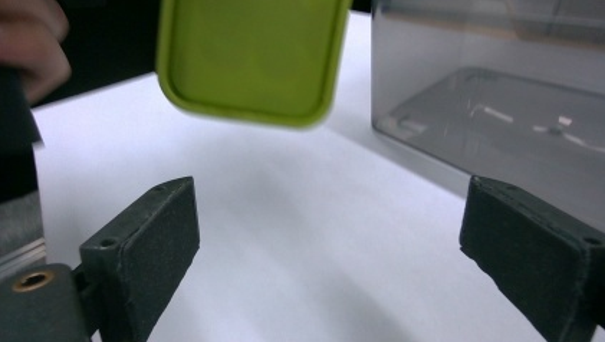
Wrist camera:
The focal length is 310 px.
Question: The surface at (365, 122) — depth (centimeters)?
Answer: 27.0 cm.

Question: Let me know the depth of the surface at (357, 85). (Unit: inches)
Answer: 12.9 in.

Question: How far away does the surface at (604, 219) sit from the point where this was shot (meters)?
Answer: 0.155 m.

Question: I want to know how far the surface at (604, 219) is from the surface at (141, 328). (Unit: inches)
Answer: 8.1 in.

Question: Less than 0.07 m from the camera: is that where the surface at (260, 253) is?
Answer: No.

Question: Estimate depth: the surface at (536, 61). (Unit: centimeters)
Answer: 14.3 cm.

